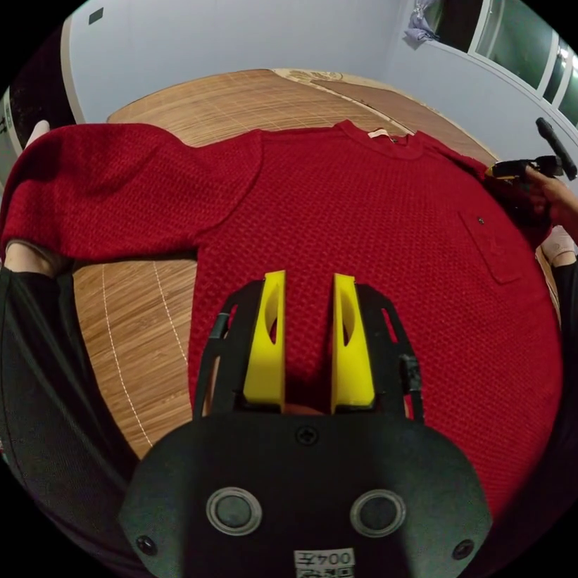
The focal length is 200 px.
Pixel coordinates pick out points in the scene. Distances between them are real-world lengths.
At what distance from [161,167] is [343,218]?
0.235 m

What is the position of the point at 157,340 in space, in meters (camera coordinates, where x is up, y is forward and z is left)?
(-0.048, 0.157, 0.122)

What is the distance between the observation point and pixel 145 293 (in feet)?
0.567

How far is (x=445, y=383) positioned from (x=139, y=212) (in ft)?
1.268

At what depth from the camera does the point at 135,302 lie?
6.64 inches

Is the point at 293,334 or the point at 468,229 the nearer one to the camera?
the point at 293,334

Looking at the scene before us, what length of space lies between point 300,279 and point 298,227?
0.203ft

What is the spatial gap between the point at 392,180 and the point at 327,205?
134 mm

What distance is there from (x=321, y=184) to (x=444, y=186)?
0.250 m

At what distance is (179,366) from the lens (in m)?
0.151

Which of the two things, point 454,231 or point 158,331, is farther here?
point 454,231

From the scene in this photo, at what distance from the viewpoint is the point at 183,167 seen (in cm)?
19.9

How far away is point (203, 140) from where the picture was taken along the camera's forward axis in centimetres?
28.2

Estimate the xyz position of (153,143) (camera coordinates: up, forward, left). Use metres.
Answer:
(0.186, 0.182, 0.185)

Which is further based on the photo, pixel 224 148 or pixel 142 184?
pixel 224 148

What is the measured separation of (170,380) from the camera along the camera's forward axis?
0.145m

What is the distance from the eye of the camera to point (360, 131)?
0.986ft

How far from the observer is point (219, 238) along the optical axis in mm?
185

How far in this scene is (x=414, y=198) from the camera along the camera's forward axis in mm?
234

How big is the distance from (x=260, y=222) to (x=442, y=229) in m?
0.243

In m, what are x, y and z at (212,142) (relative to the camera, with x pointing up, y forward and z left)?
(0.254, 0.276, 0.141)
